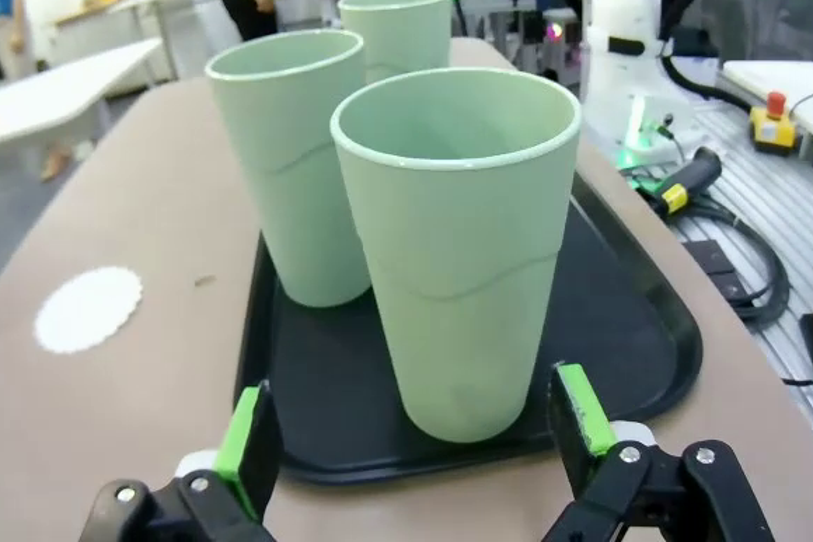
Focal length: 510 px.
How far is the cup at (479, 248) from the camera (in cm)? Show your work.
Real size ≈ 7.1 cm
Endpoints: (372, 276), (564, 226)
Size in pixels = √((564 - 372)² + (276 - 226)²) = 198 px
Depth = focal length · real size / size in pixels = 510 · 7.1 / 198 = 18.3 cm
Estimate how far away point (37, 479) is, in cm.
21.9
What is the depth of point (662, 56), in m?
0.672
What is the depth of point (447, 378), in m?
0.200
